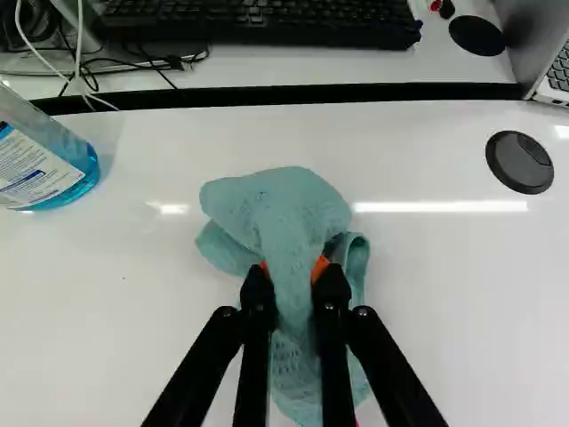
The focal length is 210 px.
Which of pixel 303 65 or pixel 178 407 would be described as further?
pixel 303 65

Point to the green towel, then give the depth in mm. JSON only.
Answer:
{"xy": [280, 208], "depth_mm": 124}

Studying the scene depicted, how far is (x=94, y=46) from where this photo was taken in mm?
281

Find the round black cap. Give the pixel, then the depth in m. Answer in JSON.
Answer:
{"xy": [518, 163], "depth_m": 0.257}

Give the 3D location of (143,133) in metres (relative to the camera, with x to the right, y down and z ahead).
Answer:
(-0.191, -0.112, 0.270)

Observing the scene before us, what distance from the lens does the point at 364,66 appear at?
0.293 m

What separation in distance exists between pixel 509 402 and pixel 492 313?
0.081m

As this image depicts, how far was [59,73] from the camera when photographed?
0.257 meters

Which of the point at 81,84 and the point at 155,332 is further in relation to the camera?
the point at 81,84

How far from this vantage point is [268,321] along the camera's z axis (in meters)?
0.113

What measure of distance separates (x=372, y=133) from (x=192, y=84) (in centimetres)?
24.8

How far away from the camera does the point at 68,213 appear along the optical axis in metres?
0.241

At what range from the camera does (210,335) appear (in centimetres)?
10.9

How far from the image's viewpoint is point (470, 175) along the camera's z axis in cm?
25.4

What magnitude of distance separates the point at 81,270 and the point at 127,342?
0.094 m

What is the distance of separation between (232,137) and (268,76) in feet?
0.337

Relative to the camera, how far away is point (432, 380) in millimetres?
195

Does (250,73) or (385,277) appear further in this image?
(250,73)

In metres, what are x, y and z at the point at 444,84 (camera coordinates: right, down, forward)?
(0.208, -0.187, 0.286)
